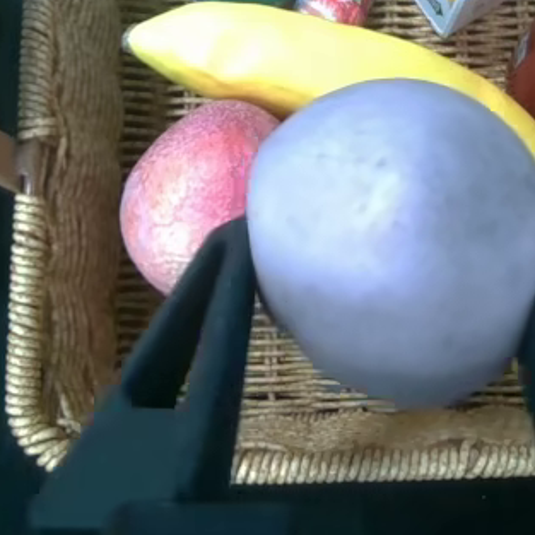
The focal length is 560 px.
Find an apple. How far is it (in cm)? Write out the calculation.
Pixel: (178, 195)
Edge pixels: (129, 252), (262, 110)
Size in pixels = sqrt((262 - 129)**2 + (252 - 110)**2) = 195 px
Real size ~ 6.3 cm
Distance from the camera = focal length * real size / size in pixels = 560 * 6.3 / 195 = 18.1 cm
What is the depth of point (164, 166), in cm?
16.9
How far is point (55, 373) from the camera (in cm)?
16.9
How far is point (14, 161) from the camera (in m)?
0.163
